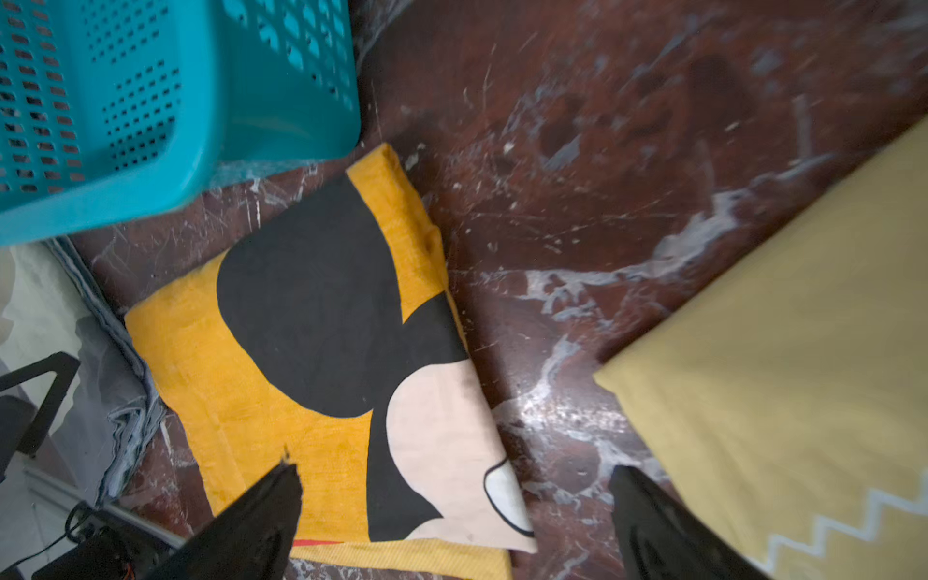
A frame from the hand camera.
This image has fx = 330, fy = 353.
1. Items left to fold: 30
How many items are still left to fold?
30 items
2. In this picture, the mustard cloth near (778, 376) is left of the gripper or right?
Right.
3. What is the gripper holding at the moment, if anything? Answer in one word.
Nothing
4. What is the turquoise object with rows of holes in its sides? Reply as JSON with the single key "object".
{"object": "plastic basket"}
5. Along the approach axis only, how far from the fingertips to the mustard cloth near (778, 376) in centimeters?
Approx. 3.3 cm.
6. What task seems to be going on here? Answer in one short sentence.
Clothes or cloths seem to be being folded or sorted.
